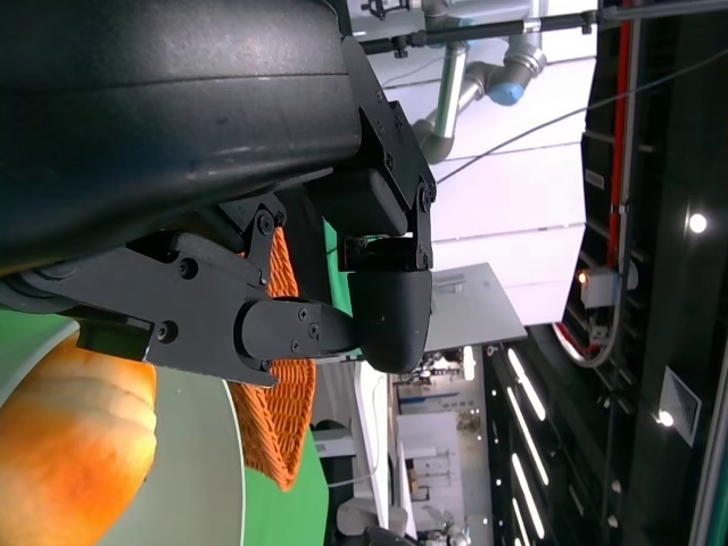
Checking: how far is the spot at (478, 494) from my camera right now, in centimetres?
566.2 centimetres
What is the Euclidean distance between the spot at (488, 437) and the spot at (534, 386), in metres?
0.866 metres
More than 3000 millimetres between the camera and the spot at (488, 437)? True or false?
True
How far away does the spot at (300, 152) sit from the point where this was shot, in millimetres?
96 millimetres
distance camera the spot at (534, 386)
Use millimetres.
5572 millimetres
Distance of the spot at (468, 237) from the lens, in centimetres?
211.1 centimetres
